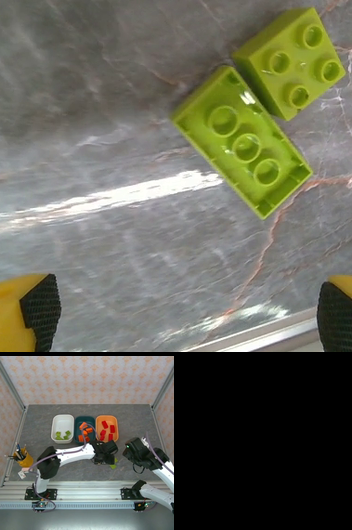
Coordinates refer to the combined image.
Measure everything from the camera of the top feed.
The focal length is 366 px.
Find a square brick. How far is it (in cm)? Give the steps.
Location: (291, 63)
Opposite edges: (255, 92), (327, 33)
Span in pixels = √((327 − 255)² + (92 − 33)²) = 93 px
Physical span ≈ 3.4 cm
Depth = focal length × physical span ÷ span in pixels = 366 × 3.4 ÷ 93 = 13.4 cm
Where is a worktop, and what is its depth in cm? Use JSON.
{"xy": [32, 73], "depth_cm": 13.4}
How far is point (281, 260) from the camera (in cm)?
19.3
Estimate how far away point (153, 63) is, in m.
0.14
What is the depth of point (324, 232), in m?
0.20
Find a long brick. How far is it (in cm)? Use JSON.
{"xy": [243, 140], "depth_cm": 15.6}
